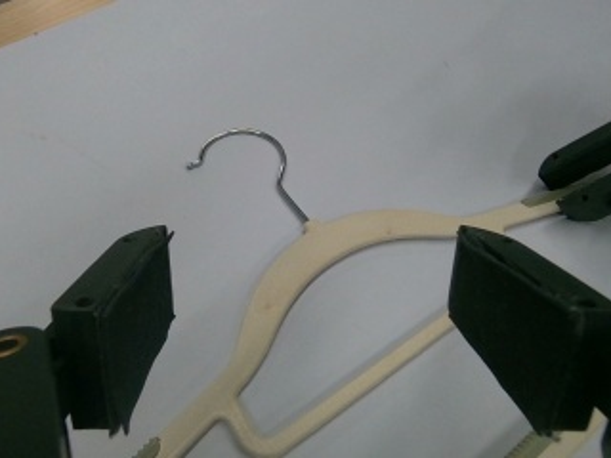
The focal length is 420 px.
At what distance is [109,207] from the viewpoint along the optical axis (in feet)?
0.65

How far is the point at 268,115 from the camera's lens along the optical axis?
0.25m

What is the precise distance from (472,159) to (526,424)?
14.1cm

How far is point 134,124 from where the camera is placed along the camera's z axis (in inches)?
9.11

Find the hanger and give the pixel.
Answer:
(283,277)

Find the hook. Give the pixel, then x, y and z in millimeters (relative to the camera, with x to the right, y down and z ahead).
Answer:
(245, 132), at (-35, -56, 237)

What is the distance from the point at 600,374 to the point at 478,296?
0.03 m

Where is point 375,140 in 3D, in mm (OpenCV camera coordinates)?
(40, -52, 246)

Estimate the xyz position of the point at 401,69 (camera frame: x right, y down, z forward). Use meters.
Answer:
(0.065, -0.109, 0.288)

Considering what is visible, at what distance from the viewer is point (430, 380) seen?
169 millimetres

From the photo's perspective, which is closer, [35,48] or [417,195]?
[417,195]

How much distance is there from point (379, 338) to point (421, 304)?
26 millimetres

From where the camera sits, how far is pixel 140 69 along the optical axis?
26.1cm

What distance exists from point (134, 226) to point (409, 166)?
150 mm

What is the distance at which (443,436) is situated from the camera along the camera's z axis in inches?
6.23

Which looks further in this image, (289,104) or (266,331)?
(289,104)

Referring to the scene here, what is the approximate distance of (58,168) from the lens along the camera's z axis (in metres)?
0.21

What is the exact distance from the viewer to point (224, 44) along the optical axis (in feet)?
0.94
